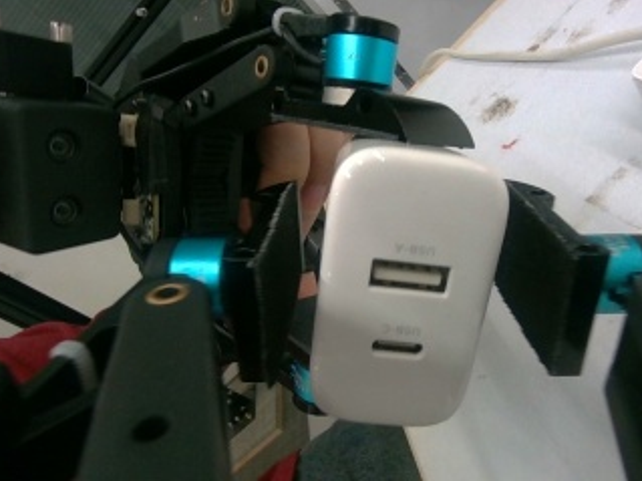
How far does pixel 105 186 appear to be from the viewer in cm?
15.3

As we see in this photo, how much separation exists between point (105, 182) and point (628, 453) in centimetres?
15.9

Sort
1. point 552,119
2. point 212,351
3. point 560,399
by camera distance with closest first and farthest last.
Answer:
point 212,351, point 560,399, point 552,119

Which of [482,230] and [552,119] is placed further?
[552,119]

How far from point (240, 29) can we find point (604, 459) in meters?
0.18

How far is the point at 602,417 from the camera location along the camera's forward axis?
0.481ft

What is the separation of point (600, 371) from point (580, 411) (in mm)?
17

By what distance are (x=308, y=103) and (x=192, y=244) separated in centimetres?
4.3

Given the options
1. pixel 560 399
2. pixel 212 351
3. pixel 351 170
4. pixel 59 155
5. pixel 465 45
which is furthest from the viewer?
pixel 465 45

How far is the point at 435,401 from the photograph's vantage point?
3.69 inches

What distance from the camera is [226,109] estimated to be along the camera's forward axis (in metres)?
0.12

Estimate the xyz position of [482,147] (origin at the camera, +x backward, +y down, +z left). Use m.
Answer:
(-0.314, -0.069, -0.120)

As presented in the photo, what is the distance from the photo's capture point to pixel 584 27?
0.30m

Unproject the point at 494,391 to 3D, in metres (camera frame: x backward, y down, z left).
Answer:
(-0.188, 0.067, -0.077)

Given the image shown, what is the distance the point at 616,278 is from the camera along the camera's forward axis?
0.266 feet

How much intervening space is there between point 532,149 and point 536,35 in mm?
153

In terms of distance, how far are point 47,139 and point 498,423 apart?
0.19m

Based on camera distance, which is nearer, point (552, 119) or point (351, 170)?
point (351, 170)

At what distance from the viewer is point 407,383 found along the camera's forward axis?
0.306ft

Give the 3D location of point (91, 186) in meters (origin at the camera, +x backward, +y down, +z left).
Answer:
(-0.149, -0.018, 0.074)

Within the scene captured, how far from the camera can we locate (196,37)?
0.13 m

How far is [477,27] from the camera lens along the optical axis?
0.47m
